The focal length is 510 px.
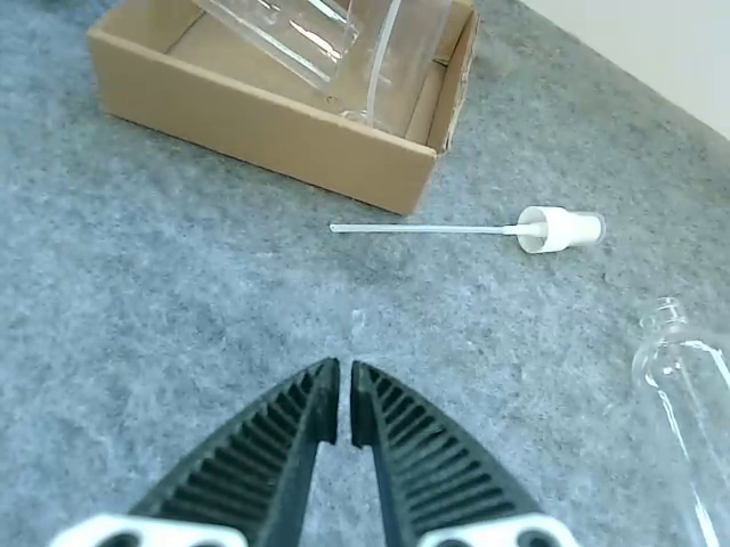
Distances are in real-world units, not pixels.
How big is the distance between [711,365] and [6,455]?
28.4cm

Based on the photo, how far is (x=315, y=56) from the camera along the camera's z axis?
30.3 centimetres

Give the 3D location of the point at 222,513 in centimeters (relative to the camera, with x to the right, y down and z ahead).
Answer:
(-2.4, 3.7, 7.9)

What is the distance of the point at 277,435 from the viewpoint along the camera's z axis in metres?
0.10

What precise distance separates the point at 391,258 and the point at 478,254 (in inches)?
1.77

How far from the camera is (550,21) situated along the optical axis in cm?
41.2

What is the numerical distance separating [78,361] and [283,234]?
3.60 inches

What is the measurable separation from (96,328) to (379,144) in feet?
0.42

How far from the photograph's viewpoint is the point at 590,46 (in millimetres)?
405

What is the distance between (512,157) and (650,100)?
0.16 meters

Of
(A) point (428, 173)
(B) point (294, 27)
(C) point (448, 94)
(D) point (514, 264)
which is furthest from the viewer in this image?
(B) point (294, 27)

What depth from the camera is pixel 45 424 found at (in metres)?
0.16

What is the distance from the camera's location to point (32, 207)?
20.1cm

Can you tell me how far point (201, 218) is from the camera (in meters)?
0.22

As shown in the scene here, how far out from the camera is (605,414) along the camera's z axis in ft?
0.70

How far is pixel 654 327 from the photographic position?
249mm

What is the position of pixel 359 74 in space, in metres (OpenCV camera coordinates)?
(-0.011, -0.118, 0.304)

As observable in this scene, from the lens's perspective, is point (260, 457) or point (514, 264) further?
point (514, 264)

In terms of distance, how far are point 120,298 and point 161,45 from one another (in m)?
0.15

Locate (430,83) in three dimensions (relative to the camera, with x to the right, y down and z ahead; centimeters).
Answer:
(3.2, -11.7, 31.5)

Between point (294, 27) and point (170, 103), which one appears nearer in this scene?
point (170, 103)

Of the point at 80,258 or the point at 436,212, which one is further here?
the point at 436,212

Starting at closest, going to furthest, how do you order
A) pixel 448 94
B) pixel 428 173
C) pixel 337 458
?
1. pixel 337 458
2. pixel 428 173
3. pixel 448 94
